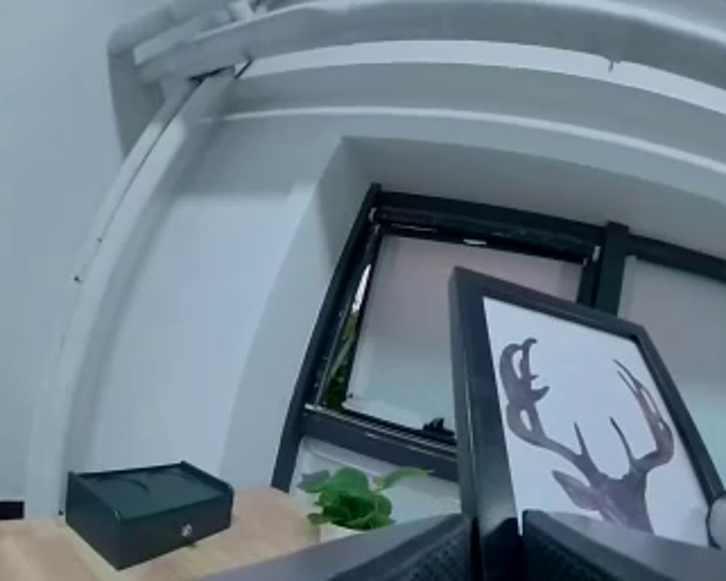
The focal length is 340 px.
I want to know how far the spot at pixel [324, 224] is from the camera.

Its depth is about 118.1 cm.

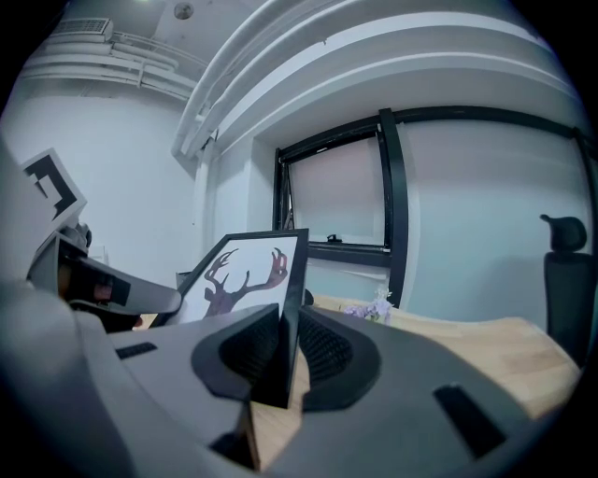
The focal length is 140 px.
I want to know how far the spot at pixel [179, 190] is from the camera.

Its depth is about 142.2 cm.

